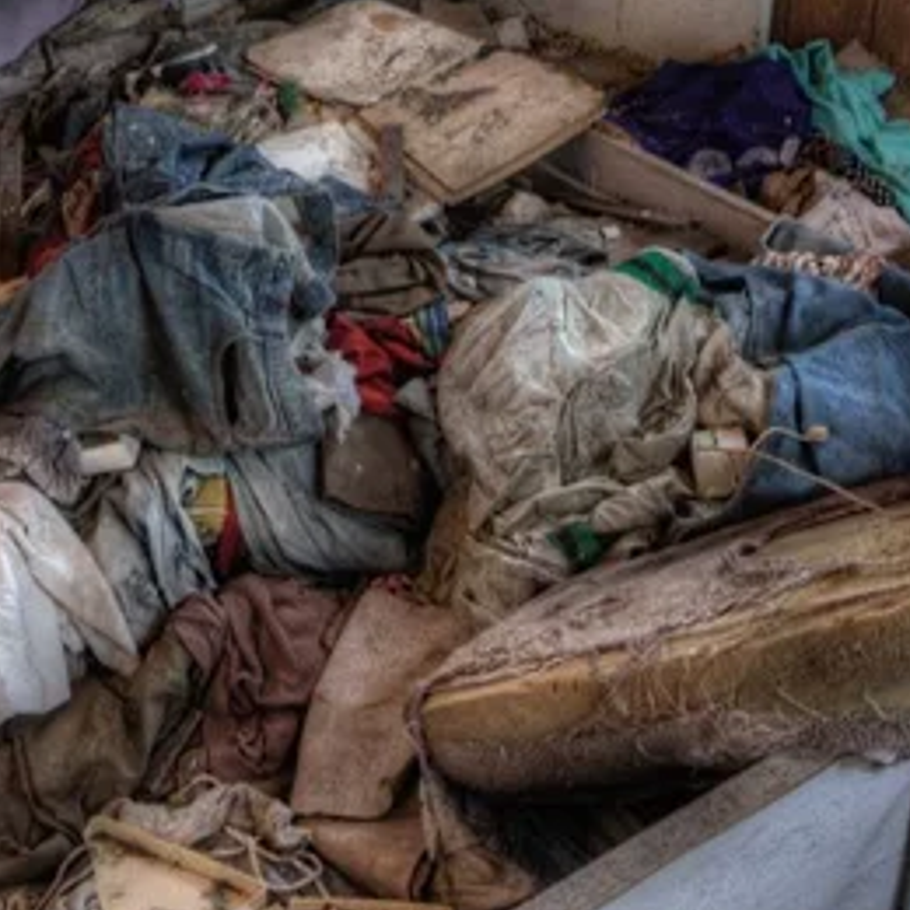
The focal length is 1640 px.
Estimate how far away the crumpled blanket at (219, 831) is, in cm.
238.1
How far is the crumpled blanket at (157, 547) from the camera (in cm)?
263.1
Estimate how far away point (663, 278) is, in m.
2.941
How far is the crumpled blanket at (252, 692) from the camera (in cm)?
255.1
